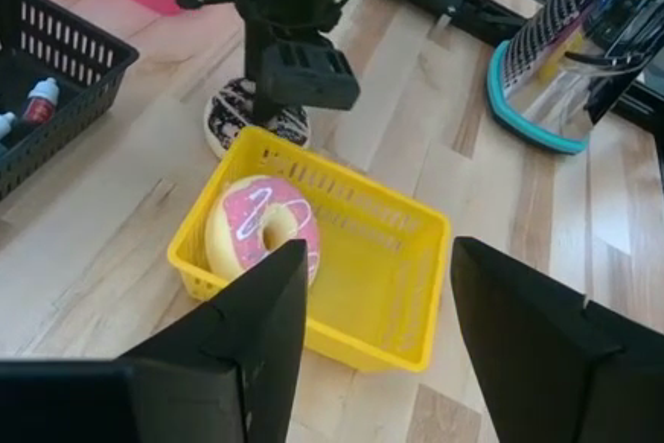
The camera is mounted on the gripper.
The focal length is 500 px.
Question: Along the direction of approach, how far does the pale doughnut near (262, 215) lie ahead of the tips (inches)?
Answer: 6.7 in from the fingertips.

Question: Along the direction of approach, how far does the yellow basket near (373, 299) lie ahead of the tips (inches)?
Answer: 7.9 in from the fingertips.

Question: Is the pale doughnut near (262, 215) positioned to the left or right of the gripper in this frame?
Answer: Easy: left.

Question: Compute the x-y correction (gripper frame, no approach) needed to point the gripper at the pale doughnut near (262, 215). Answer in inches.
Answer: The gripper should go 2.3 in to the left and 2.7 in down.

